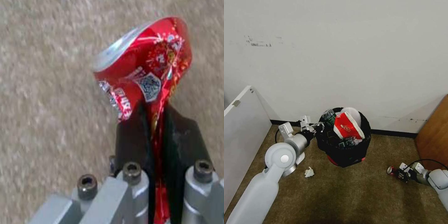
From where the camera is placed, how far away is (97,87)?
0.16 meters

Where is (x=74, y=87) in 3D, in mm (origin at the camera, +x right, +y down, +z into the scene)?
(-25, -12, 159)

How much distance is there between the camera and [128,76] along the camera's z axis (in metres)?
0.13

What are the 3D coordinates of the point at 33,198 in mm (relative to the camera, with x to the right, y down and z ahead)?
(-51, 43, 152)

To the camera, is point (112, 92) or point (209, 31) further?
point (209, 31)

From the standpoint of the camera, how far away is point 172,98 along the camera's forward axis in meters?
0.16

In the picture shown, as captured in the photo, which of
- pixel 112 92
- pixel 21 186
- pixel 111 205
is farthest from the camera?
pixel 21 186

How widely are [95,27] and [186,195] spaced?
0.367ft

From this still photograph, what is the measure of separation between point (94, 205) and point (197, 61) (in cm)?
12.6

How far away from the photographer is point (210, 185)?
8.4 cm

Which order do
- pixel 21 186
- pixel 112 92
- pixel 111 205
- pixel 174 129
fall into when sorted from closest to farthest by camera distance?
pixel 111 205 → pixel 174 129 → pixel 112 92 → pixel 21 186

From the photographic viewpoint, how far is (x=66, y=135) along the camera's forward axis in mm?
157

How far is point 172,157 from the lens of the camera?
0.10 meters

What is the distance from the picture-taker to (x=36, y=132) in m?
0.16

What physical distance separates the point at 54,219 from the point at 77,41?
11.0 centimetres

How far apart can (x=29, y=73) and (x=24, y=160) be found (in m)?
0.04

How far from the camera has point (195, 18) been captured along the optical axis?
0.550 ft

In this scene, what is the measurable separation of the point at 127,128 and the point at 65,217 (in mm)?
48

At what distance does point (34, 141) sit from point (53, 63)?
0.137ft

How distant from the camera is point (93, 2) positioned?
0.17 metres

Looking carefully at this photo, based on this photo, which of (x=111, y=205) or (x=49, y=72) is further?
(x=49, y=72)

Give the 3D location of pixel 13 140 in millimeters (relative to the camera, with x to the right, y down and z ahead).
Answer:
(-65, 14, 155)
